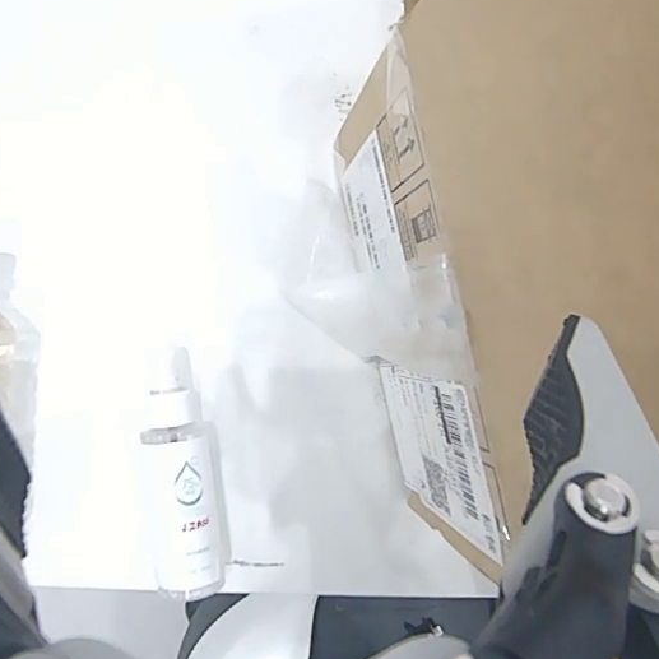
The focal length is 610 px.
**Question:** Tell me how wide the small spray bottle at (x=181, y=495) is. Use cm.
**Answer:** Something like 4.4 cm.

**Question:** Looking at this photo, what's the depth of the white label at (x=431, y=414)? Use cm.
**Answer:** That's 28.8 cm.

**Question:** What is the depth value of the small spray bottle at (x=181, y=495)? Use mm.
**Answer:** About 335 mm from the camera.

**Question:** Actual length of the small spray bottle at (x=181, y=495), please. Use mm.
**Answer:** Estimated 140 mm.

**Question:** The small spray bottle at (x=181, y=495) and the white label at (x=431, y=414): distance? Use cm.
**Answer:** About 14.3 cm, straight-line.

